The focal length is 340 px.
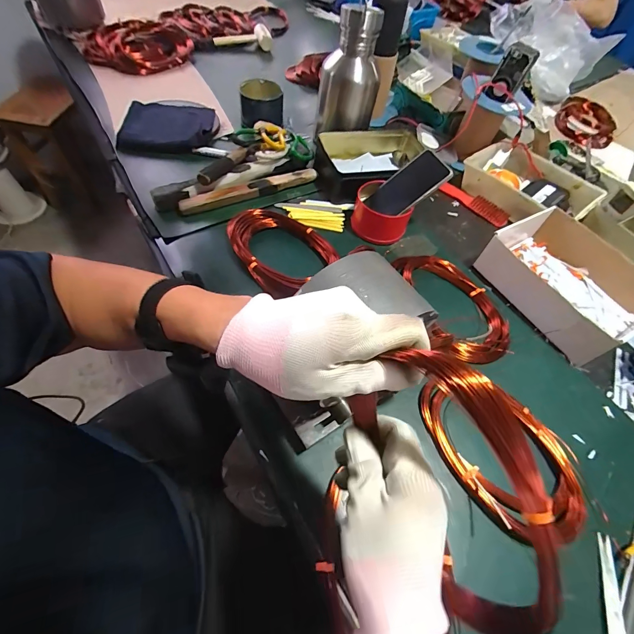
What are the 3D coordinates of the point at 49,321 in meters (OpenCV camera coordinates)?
(-0.236, 0.004, 0.300)

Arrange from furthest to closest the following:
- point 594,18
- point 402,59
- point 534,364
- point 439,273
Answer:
point 594,18 → point 402,59 → point 439,273 → point 534,364

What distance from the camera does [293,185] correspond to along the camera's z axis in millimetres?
690

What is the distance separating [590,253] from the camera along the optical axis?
0.62 metres

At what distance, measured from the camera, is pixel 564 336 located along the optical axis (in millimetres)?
530

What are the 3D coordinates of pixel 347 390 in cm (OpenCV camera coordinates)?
(1.9, 4.7, 21.6)

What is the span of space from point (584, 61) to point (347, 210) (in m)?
0.99

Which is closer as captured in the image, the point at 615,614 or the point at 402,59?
the point at 615,614

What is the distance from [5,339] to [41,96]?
1536 millimetres

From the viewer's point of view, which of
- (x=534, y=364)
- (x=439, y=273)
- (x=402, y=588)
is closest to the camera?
(x=402, y=588)

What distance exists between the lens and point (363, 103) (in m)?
0.72

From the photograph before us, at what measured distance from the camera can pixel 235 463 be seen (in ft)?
3.64

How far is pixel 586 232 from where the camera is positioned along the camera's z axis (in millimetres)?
618

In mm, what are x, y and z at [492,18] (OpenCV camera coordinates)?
(605, -1028, 1170)

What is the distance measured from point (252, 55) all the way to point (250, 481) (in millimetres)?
1321

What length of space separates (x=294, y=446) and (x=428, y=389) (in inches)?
7.99

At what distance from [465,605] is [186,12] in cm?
155.0

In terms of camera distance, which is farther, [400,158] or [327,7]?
[327,7]

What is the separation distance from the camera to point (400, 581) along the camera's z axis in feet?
0.63

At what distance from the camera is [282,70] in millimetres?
1007

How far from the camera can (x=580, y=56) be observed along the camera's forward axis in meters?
1.02

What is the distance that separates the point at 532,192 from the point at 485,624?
775 mm

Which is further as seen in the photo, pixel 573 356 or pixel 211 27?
pixel 211 27
